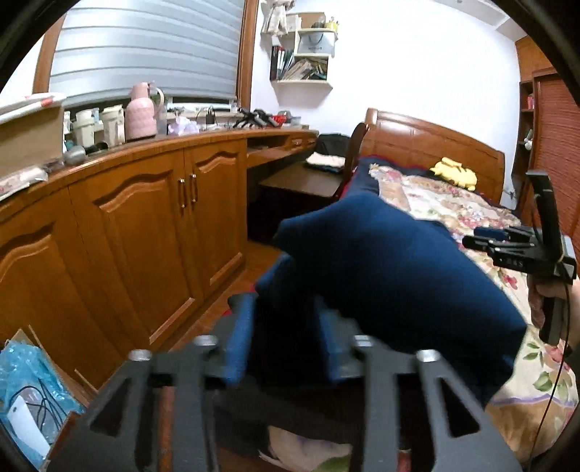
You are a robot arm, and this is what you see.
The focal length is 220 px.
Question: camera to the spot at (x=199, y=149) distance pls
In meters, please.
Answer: 0.622 meters.

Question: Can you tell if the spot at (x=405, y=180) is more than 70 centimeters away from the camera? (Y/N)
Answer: Y.

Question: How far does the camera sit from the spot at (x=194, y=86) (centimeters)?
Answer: 99.4 centimeters.

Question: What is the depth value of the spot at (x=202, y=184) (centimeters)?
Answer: 69.4 centimeters.

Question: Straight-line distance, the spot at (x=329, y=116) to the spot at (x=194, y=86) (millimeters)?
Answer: 1205 millimeters.

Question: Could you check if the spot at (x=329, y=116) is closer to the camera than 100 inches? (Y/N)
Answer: Y.

